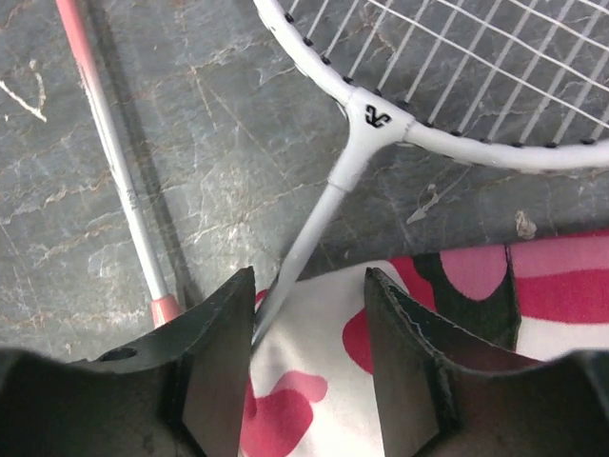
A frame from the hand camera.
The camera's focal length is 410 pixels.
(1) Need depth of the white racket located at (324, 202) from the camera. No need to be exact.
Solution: About 154 mm
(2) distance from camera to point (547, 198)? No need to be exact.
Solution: About 138 mm
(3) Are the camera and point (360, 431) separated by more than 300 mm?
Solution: No
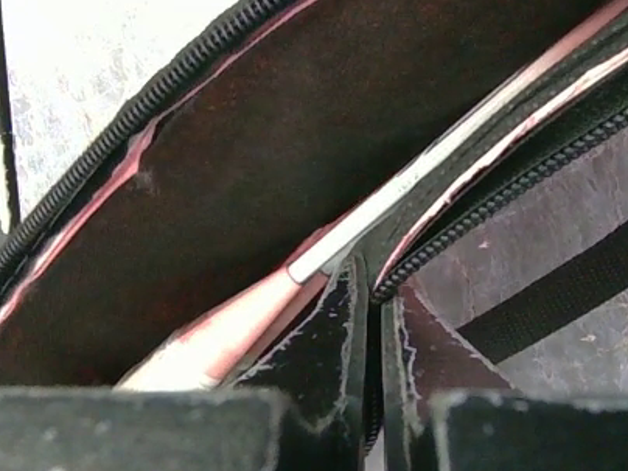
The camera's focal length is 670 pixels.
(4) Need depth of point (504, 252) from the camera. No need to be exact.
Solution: About 277 mm
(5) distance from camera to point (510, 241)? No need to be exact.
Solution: About 276 mm
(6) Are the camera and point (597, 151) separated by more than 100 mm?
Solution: Yes
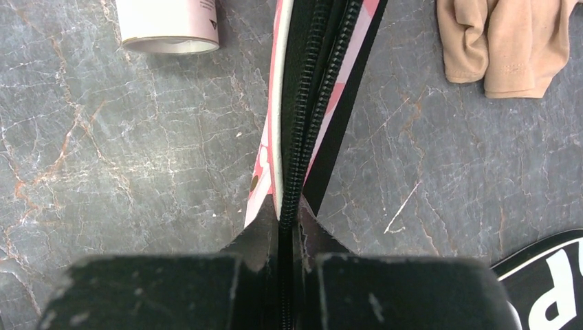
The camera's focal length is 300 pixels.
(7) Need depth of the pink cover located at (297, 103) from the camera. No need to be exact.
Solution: About 95 mm
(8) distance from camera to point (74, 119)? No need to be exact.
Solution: About 241 mm
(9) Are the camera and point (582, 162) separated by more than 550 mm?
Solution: No
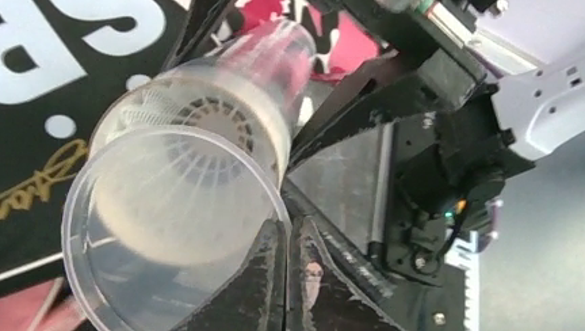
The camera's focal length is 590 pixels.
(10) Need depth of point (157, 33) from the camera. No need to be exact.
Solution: About 494 mm
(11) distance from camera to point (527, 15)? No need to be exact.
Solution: About 783 mm
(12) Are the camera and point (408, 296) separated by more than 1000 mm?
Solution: No
